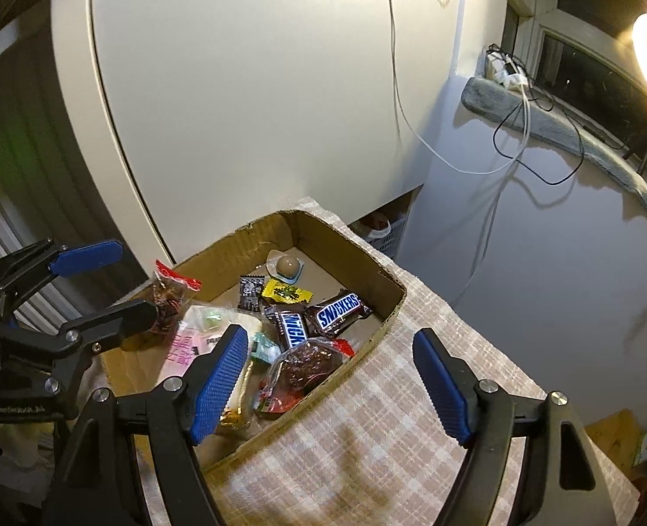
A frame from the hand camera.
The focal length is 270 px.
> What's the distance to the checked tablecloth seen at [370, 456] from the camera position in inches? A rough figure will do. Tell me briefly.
The depth is 7 inches.
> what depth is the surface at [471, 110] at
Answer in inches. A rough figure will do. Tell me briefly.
The depth is 18 inches.
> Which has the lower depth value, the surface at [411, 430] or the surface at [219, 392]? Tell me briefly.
That's the surface at [219, 392].
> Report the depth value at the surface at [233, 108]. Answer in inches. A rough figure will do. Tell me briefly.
The surface at [233, 108] sits about 10 inches away.
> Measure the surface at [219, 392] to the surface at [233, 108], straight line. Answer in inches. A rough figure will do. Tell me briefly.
~11 inches
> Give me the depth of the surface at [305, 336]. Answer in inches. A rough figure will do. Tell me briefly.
It's roughly 9 inches from the lens.
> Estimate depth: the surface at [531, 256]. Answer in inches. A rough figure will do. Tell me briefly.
The camera is 20 inches from the surface at [531, 256].
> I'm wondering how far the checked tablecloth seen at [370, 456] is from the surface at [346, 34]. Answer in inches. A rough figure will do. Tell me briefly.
About 19 inches apart.
